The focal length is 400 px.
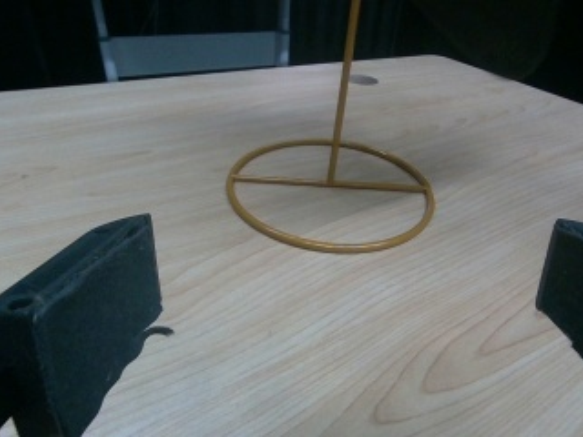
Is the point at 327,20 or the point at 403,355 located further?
the point at 327,20

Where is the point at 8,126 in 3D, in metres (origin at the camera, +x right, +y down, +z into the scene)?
(-0.259, -0.084, 0.374)

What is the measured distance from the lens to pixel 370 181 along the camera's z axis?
1.058ft

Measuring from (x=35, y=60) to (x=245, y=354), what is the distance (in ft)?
5.348

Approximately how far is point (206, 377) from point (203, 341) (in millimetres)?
20

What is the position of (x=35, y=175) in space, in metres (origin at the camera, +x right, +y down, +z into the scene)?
(-0.192, -0.032, 0.306)

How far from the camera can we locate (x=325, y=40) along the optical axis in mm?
2415

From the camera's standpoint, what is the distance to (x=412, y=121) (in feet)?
1.443

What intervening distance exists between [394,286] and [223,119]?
0.270 m

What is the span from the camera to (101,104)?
1.413ft

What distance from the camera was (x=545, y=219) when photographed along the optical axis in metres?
0.291

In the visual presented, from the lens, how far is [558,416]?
6.49 inches

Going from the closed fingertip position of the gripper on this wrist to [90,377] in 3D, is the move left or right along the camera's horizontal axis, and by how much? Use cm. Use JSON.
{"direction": "left", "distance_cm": 4.8}

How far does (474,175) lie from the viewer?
0.343m

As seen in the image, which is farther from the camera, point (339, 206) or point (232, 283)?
point (339, 206)

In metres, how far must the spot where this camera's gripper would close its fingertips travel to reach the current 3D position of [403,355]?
0.102

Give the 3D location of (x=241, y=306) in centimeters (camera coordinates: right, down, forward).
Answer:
(-2.6, 4.6, 20.9)

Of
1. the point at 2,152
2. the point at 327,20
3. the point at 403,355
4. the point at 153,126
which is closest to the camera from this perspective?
the point at 403,355

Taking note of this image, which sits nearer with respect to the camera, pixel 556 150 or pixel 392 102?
pixel 556 150

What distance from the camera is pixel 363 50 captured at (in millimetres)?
2473

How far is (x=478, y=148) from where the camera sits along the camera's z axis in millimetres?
392

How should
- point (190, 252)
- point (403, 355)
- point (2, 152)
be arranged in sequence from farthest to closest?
point (2, 152)
point (190, 252)
point (403, 355)

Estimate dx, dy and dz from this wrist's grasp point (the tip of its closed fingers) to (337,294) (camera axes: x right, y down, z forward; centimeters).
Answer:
(1.1, 3.4, 10.6)

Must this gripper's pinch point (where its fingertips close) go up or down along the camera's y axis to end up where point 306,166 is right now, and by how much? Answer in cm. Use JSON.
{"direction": "up", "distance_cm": 5.2}

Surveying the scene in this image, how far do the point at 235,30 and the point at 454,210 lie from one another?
198.5 cm

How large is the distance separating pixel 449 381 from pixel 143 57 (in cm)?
175.7

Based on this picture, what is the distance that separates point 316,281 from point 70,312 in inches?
6.90
